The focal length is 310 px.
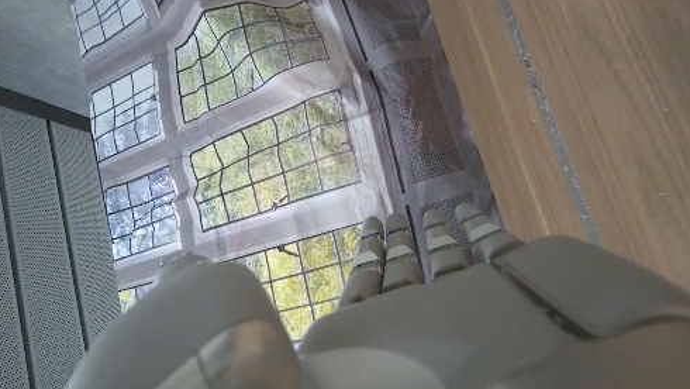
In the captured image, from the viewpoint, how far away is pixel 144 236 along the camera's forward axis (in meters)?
0.689

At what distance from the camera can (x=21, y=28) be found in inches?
41.49

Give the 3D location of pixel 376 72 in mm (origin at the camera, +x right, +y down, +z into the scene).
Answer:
(59, -204, 586)

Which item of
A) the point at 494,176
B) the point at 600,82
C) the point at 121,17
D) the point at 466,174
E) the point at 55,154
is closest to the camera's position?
the point at 600,82

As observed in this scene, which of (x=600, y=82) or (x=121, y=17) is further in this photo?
(x=121, y=17)

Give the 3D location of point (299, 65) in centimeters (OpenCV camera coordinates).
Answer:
(-8.3, -21.5, 58.6)

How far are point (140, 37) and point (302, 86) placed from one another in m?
0.450

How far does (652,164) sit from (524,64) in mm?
165

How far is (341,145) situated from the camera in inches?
22.07

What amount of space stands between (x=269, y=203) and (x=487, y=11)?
433mm

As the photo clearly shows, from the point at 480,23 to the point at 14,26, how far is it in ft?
4.623

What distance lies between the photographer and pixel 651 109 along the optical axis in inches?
7.63

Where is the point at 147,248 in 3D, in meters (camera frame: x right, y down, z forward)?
(-0.428, 0.110, 0.679)

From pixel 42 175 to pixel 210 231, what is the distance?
1103mm

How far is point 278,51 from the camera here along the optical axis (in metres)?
0.596

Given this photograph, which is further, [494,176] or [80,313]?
[80,313]

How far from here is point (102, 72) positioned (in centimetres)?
77.8

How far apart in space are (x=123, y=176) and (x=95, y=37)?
1.083 ft

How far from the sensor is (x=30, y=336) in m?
1.034

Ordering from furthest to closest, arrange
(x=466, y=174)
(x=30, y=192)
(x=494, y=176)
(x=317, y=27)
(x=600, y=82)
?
(x=30, y=192) → (x=317, y=27) → (x=466, y=174) → (x=494, y=176) → (x=600, y=82)

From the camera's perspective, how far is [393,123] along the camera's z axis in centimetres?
55.9

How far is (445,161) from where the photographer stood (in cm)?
55.4

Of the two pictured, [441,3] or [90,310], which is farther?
[90,310]
